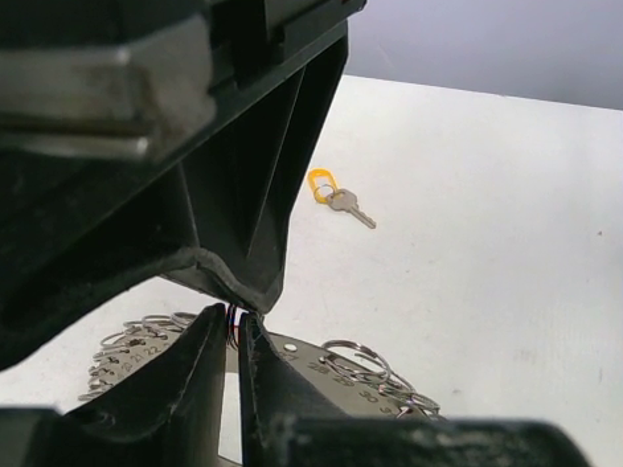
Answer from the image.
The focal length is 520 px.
Along the viewing direction, how far away is the grey key seen at (x=340, y=201)? Give it in centimeters. Roughly is fine. Number only.
45
lateral delta fingertips to the grey key seen at (x=340, y=201)
Give it in centimeters. Roughly is fine. Number only. Count right as positive.
8
